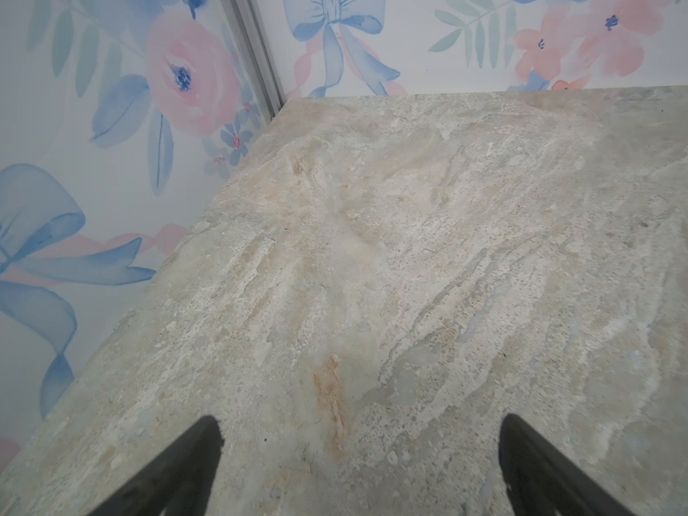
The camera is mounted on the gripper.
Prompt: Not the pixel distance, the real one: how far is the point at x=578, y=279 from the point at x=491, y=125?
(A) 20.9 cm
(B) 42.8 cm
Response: (A) 20.9 cm

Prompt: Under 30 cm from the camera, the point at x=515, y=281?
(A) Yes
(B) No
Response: (A) Yes

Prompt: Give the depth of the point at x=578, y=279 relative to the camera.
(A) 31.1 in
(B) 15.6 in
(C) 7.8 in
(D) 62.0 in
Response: (C) 7.8 in

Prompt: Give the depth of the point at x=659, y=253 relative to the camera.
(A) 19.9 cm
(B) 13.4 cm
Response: (A) 19.9 cm

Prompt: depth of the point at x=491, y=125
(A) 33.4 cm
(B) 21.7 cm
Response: (A) 33.4 cm

